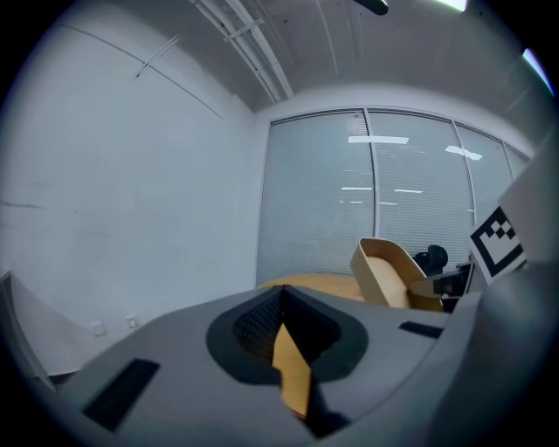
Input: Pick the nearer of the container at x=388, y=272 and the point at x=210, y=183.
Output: container at x=388, y=272
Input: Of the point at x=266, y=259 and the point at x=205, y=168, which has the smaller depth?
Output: point at x=205, y=168
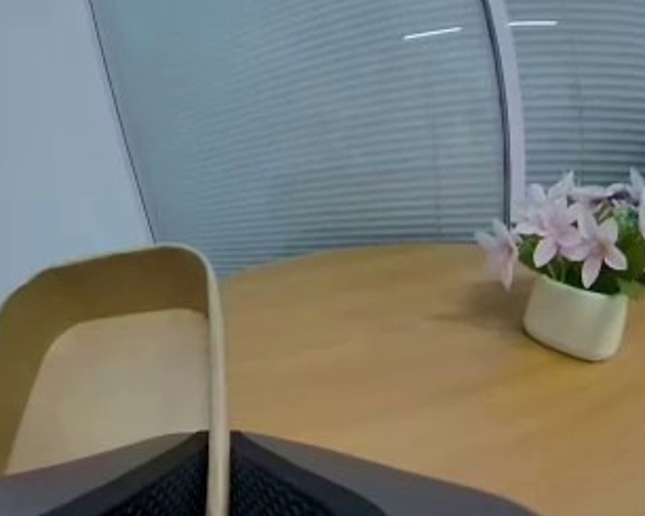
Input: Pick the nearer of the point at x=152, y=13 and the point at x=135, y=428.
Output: point at x=135, y=428
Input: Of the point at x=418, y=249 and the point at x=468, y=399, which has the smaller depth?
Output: point at x=468, y=399
